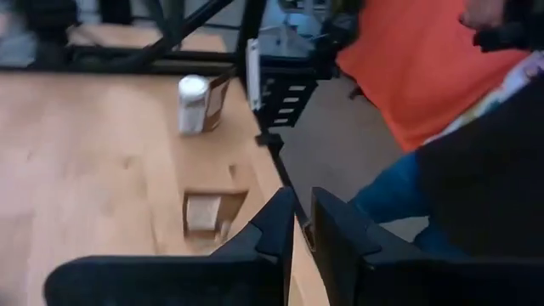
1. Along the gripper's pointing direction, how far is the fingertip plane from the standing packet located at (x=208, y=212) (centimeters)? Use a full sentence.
In the gripper's forward direction, the gap from the tips to the standing packet located at (x=208, y=212) measures 21cm.
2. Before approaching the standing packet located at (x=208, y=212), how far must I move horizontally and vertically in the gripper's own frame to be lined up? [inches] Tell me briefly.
Move the gripper 4in to the left and 5in down.
